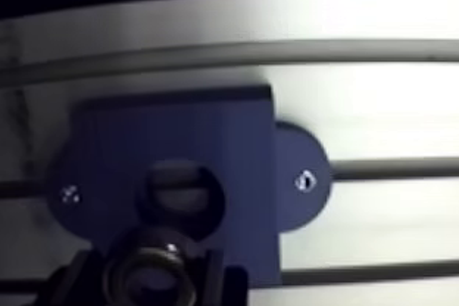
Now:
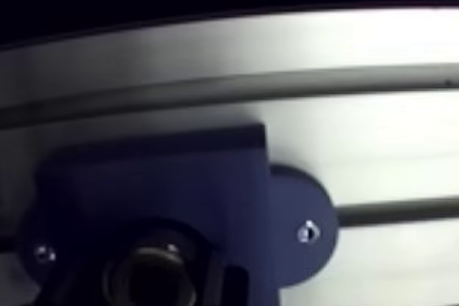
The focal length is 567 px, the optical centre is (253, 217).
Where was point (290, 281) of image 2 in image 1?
[289, 226]
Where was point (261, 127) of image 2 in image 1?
[268, 87]
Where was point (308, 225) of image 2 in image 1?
[305, 175]
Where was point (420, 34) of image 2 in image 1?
[407, 13]
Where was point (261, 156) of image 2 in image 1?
[268, 113]
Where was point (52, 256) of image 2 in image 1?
[76, 199]
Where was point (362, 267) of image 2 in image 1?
[353, 218]
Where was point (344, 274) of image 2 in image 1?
[337, 223]
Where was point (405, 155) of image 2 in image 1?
[393, 118]
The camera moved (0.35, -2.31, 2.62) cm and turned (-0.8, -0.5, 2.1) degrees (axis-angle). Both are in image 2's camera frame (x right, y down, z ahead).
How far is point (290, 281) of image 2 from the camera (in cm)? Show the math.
In image 1: (289, 226)
Lens distortion: small
Corrected for the turn = (289, 226) rotated by (0.8, 0.5, -2.1) degrees = (294, 217)
Shift in y = 217 − 281 = -64 px
Pixels from centre = 217 − 217 = 0 px
Depth = (focal length × move down − pixels from centre × move ahead) ÷ shift = (567 × (-2.31) − 0 × 2.62) ÷ (-64) = (-1309.77 − 0) ÷ (-64) = -1309.77 ÷ (-64) = 20.5 cm
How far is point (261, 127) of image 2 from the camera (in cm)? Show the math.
In image 1: (268, 87)
Lens distortion: small
Corrected for the turn = (268, 87) rotated by (0.8, 0.5, -2.1) degrees = (268, 78)
Shift in y = 78 − 127 = -49 px
Pixels from centre = 78 − 217 = -139 px
Depth = (focal length × move down − pixels from centre × move ahead) ÷ shift = (567 × (-2.31) − (-139) × 2.62) ÷ (-49) = (-1309.77 − (-364.18)) ÷ (-49) = -945.59 ÷ (-49) = 19.3 cm
